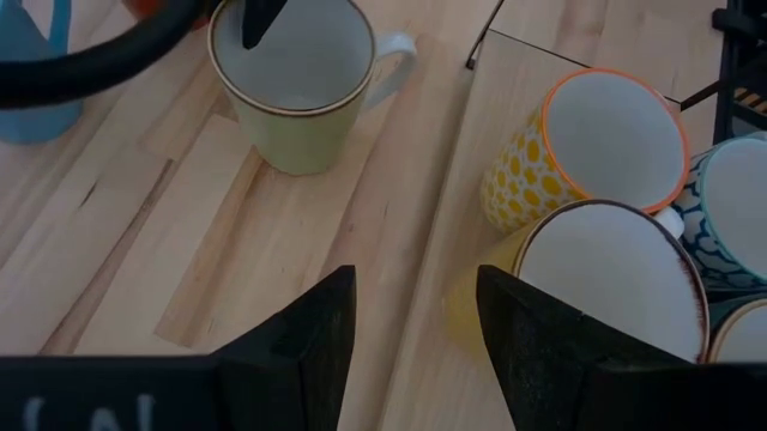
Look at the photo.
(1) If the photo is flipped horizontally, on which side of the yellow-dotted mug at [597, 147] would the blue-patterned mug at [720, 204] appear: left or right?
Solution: left
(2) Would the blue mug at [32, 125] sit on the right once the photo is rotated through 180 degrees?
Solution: yes
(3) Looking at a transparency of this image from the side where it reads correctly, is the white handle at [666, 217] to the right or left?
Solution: right
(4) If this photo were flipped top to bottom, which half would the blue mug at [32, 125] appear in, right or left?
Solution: left
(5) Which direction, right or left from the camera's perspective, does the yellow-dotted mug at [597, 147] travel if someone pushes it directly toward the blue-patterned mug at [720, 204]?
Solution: right
